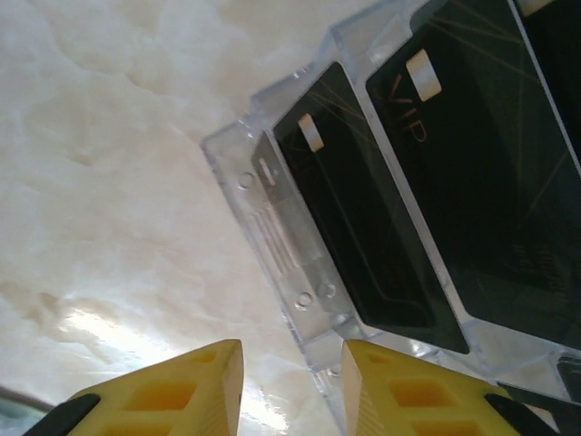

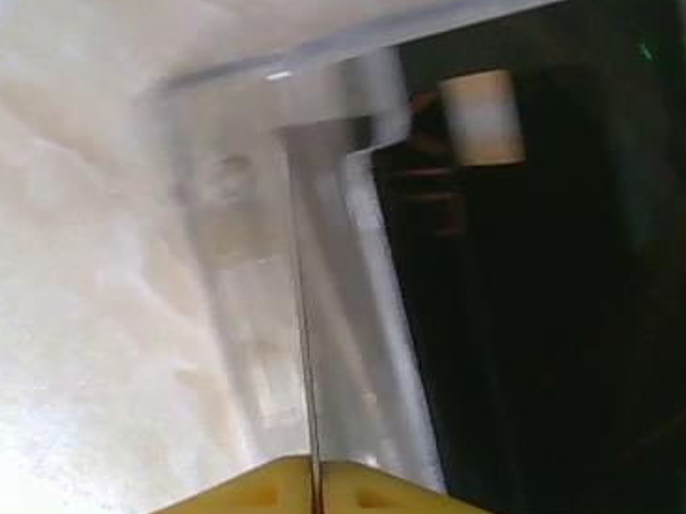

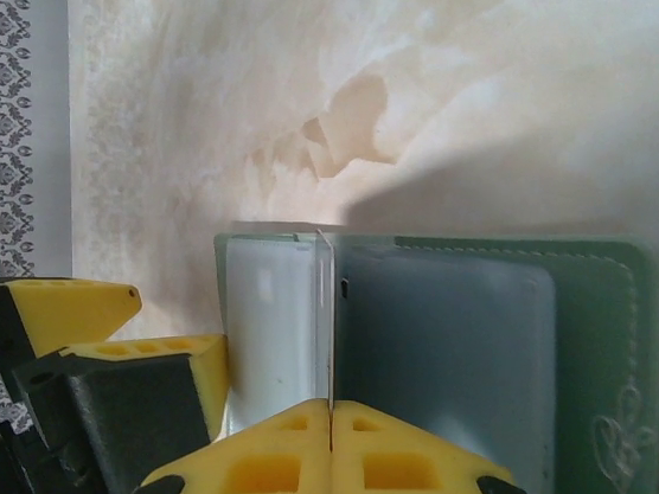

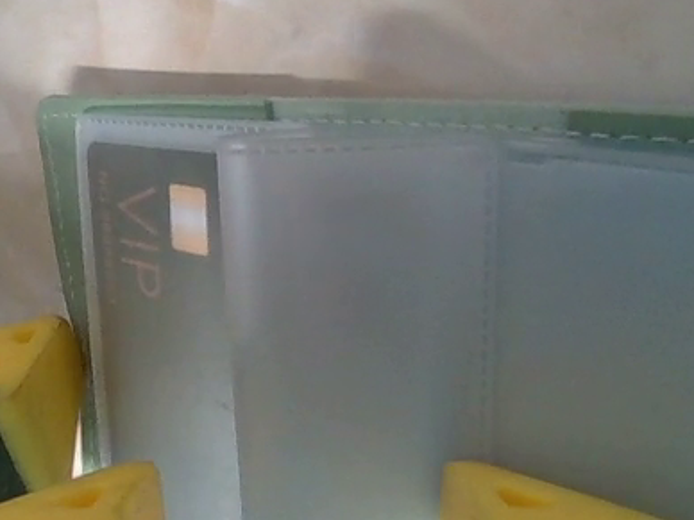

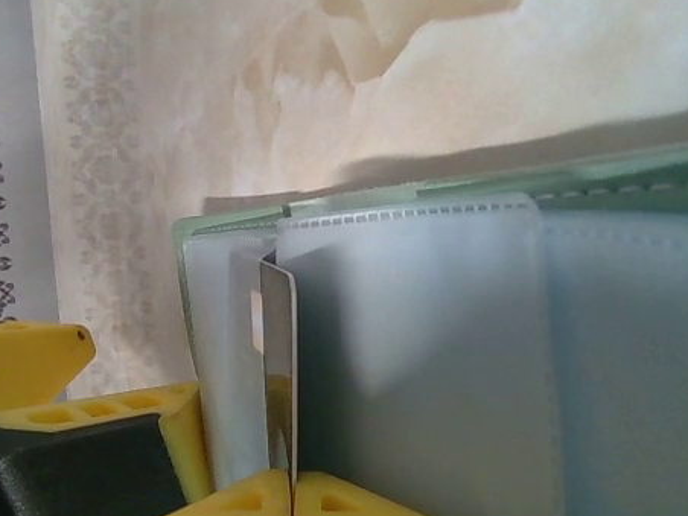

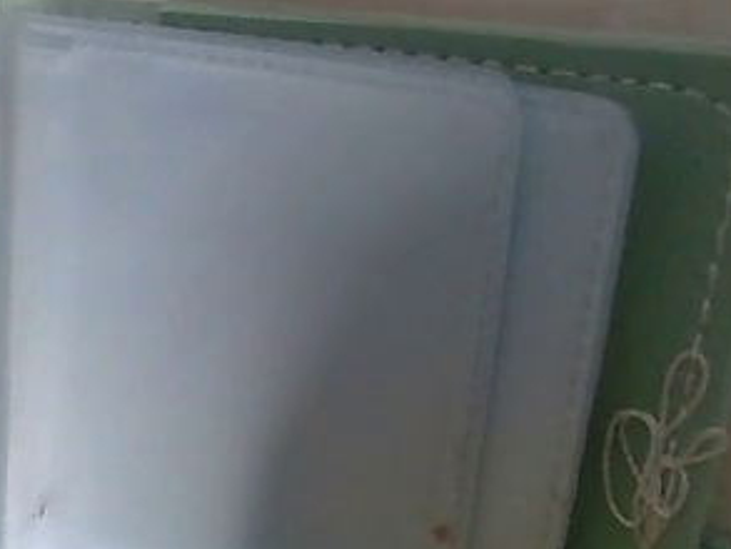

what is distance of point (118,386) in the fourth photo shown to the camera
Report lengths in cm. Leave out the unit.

13.5

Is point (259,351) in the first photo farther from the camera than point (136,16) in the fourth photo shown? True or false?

true

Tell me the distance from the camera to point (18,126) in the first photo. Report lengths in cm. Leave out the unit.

16.3

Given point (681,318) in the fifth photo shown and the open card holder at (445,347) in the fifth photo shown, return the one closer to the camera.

point (681,318) in the fifth photo shown

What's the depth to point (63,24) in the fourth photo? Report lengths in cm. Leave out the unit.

13.7

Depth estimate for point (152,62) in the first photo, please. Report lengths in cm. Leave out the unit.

16.0

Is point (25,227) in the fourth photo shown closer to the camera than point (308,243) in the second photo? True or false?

false

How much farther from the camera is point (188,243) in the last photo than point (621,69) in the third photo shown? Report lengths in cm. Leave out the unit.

2.1

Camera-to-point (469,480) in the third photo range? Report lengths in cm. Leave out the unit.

6.2

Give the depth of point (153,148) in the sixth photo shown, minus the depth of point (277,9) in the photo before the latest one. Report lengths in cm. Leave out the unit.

-2.1

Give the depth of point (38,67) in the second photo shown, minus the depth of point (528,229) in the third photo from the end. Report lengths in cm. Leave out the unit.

3.9

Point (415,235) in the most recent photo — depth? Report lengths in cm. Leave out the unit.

9.1

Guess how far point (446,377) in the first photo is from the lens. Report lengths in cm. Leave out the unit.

7.0

